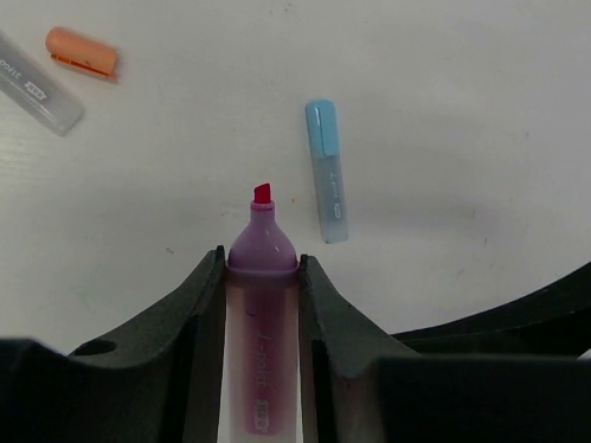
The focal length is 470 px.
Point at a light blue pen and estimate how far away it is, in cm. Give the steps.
Location: (319, 111)
Edge pixels: (319, 101), (335, 242)
Span in the image = sqrt((335 - 319)^2 + (242 - 101)^2) = 142 px
Physical span: about 11.7 cm
Depth = focal length * physical span / span in the image = 470 * 11.7 / 142 = 38.7 cm
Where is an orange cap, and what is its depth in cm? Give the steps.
Location: (75, 51)
Edge pixels: (76, 69), (89, 39)
Span in the image = sqrt((89 - 76)^2 + (69 - 39)^2) = 33 px
Physical span: about 2.0 cm
Depth = focal length * physical span / span in the image = 470 * 2.0 / 33 = 28.5 cm
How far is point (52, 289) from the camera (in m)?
0.301
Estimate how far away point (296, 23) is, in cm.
37.3
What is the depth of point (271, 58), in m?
0.365
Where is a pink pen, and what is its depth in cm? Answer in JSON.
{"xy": [261, 280], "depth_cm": 14.0}
